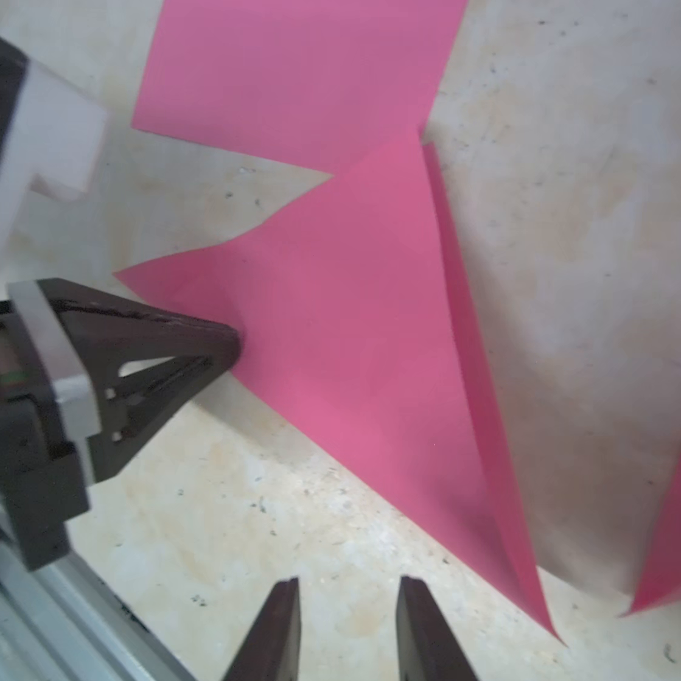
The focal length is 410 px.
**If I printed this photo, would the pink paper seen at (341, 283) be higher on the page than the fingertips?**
Yes.

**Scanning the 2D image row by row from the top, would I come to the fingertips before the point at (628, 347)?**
No.

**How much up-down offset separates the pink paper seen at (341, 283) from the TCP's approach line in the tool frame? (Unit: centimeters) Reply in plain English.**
On the wrist cam picture, the pink paper seen at (341, 283) is away from where the fingers aim, vertically, by 3.1 cm up.

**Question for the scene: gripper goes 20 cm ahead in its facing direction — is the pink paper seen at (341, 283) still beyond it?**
No.

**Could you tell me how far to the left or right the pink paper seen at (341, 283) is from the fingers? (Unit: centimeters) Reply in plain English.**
Compared with the fingertips, the pink paper seen at (341, 283) sits off to the side by 0.6 cm left.

